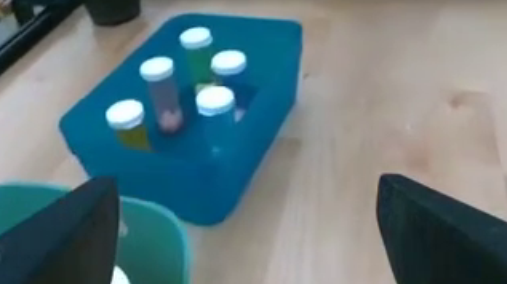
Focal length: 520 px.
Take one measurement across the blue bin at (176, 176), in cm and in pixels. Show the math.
Physical span ≈ 13.5 cm
Opposite edges: (124, 61), (272, 142)
Span in pixels = sqrt((272 - 124)^2 + (142 - 61)^2) = 169 px
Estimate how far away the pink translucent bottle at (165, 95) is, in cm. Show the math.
Physical span ≈ 6.4 cm
Opposite edges: (153, 57), (177, 130)
Span in pixels = sqrt((177 - 153)^2 + (130 - 57)^2) = 77 px
Depth = focal length * physical span / span in pixels = 520 * 6.4 / 77 = 43.2 cm
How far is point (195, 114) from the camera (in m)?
0.455
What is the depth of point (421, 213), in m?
0.088
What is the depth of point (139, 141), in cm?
36.8
